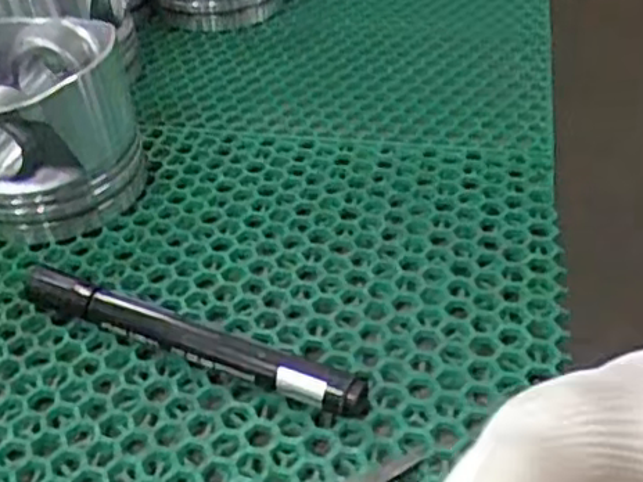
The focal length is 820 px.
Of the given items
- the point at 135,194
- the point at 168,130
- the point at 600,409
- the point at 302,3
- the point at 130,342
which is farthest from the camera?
the point at 302,3

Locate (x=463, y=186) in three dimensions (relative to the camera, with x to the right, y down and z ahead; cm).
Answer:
(6.6, -2.5, 38.5)

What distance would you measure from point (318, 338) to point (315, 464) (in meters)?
0.06

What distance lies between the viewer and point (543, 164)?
399 mm

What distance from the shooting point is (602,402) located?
17.6 cm

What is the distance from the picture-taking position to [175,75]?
488 millimetres

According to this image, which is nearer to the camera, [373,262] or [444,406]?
[444,406]

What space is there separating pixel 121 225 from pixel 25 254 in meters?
0.04

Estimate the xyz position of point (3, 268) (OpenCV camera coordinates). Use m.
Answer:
(-0.140, 0.012, 0.356)

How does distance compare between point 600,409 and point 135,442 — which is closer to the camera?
point 600,409

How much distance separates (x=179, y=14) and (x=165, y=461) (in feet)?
1.08

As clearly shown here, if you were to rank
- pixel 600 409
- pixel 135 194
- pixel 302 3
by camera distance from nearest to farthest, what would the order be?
pixel 600 409, pixel 135 194, pixel 302 3

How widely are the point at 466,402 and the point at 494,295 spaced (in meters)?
0.05

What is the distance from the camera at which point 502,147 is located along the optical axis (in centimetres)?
41.2

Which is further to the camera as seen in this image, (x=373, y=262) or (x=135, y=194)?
(x=135, y=194)

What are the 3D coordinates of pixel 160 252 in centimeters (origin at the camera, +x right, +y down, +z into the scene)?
(-7.1, 0.5, 35.8)

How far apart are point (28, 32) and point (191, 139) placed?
0.10m

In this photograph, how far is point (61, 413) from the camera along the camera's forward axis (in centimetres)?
29.5

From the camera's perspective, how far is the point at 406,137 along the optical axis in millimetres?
423

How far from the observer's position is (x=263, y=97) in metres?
0.46

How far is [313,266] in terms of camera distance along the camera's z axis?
349mm

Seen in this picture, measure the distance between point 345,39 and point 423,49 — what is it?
49 mm

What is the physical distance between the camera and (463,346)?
1.026 ft
